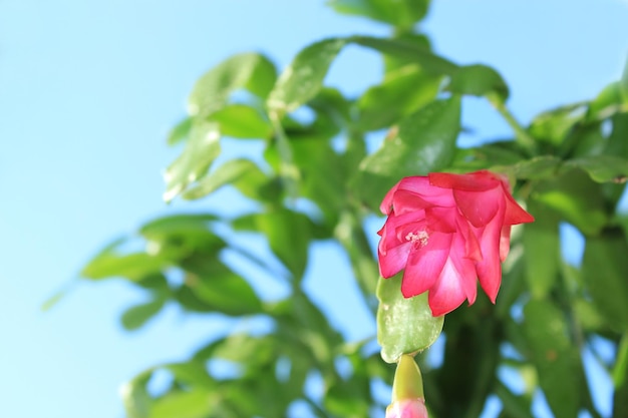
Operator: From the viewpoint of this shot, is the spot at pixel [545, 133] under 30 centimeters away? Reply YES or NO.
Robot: NO.
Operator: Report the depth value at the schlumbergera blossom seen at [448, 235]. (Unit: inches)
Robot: About 13.9 inches.
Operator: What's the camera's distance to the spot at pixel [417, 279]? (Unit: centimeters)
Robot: About 35.3 centimeters.
